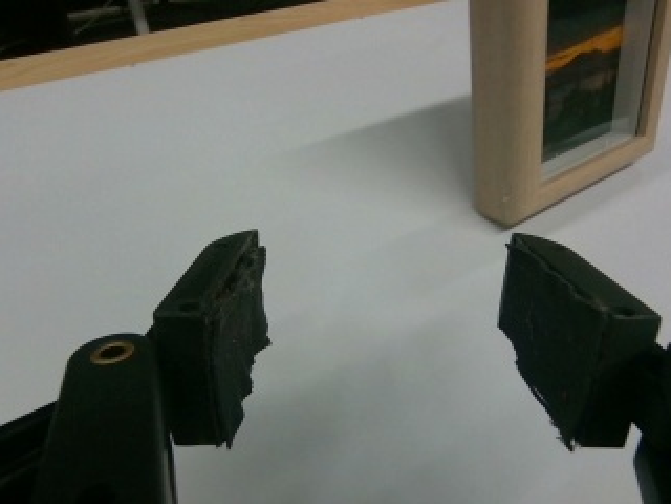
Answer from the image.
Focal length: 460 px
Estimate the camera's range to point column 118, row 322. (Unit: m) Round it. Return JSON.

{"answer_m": 0.20}

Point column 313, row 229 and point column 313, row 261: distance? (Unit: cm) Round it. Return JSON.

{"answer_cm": 2}

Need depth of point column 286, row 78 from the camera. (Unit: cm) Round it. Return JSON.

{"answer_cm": 33}

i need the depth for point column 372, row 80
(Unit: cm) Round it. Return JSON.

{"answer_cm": 34}

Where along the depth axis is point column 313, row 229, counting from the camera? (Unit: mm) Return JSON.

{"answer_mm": 234}

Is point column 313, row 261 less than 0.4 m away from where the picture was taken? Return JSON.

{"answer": true}

